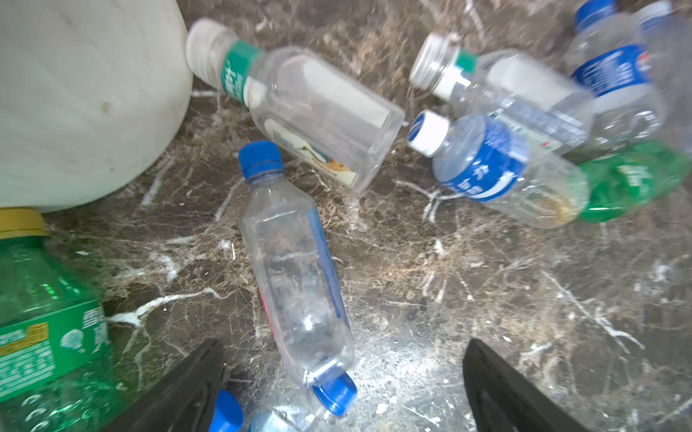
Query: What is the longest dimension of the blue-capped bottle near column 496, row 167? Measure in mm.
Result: 165 mm
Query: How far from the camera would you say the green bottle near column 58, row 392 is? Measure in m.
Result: 0.132 m
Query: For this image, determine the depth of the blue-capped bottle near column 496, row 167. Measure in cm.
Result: 19.2 cm
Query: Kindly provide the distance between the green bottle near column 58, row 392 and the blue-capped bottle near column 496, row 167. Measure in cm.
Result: 31.1 cm
